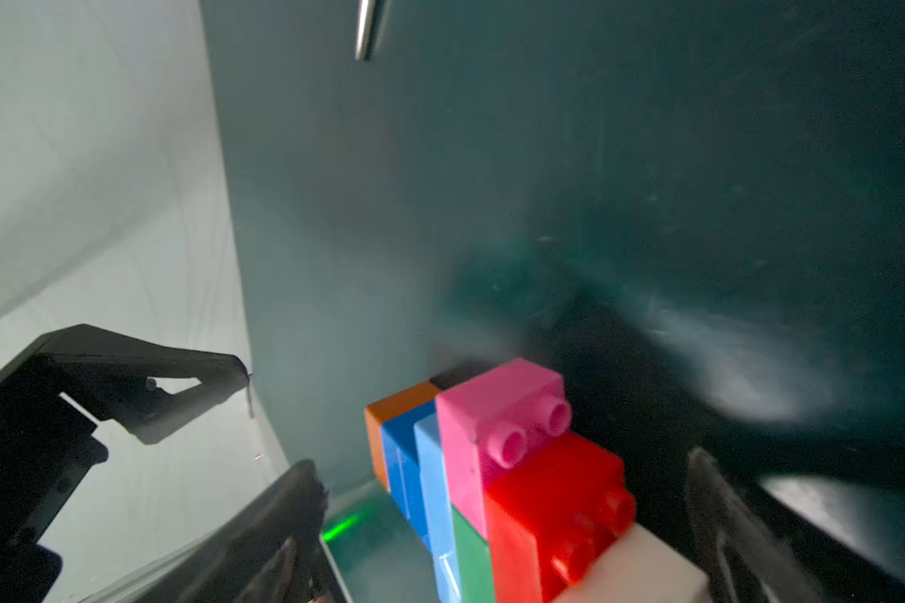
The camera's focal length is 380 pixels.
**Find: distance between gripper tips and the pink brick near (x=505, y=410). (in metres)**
Approximately 0.017 metres.

